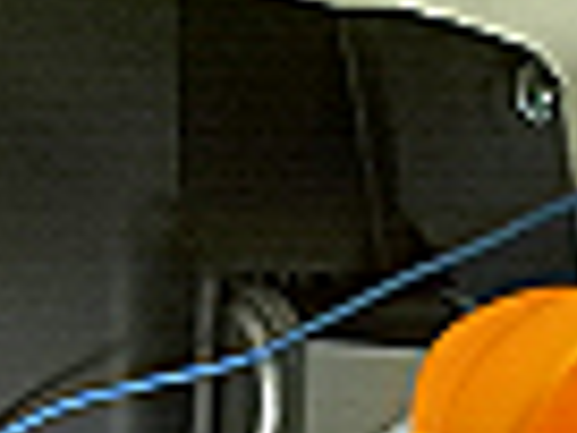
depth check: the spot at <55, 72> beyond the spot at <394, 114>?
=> no
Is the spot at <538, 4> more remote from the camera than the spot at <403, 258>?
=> yes
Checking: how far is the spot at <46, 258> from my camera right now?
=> approximately 43.3 centimetres
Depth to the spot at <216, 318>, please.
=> approximately 43.0 centimetres
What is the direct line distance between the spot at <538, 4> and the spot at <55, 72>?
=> approximately 90.5 centimetres
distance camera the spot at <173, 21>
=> approximately 50.1 centimetres
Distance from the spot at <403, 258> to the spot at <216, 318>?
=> approximately 21.2 centimetres
